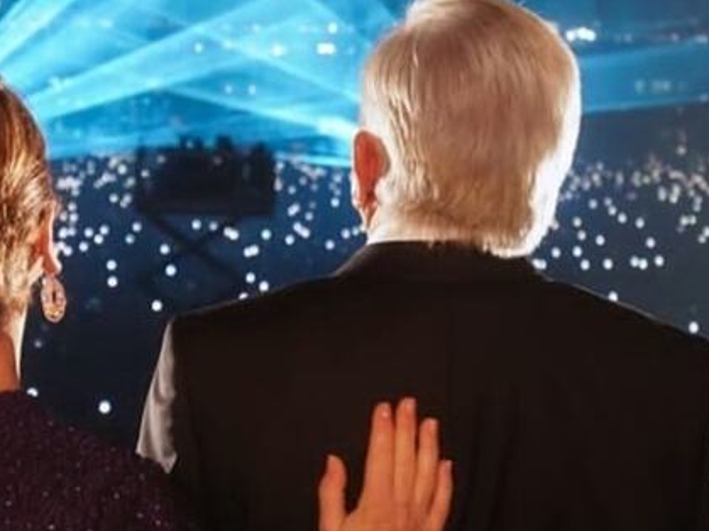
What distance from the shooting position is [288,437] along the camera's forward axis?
3.21 ft

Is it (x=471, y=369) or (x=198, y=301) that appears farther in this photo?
(x=198, y=301)

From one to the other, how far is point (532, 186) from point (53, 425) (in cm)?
38

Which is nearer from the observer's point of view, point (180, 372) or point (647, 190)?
point (180, 372)

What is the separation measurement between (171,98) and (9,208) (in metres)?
10.4

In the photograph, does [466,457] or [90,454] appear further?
[466,457]

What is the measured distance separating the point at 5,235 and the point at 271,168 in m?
9.90

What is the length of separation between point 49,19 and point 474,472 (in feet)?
32.6

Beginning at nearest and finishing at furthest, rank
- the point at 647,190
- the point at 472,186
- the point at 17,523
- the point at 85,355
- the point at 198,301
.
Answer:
1. the point at 17,523
2. the point at 472,186
3. the point at 85,355
4. the point at 198,301
5. the point at 647,190

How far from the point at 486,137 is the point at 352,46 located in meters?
9.98

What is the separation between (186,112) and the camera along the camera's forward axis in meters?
10.9

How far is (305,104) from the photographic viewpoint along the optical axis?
41.9 ft

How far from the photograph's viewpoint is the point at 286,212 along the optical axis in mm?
11837

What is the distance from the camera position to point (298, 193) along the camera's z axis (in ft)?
42.1

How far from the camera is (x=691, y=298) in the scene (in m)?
8.38

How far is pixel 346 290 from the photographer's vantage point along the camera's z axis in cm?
98

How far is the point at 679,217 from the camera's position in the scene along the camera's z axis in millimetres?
10958

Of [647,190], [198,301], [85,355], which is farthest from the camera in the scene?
[647,190]

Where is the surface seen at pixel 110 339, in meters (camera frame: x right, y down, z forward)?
(-1.34, 0.41, 7.41)

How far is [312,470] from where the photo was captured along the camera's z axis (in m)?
0.98

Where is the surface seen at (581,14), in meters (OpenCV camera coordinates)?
(1.81, -2.03, 11.14)

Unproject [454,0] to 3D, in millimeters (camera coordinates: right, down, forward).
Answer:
(71, -190, 979)

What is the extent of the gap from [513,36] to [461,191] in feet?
0.38
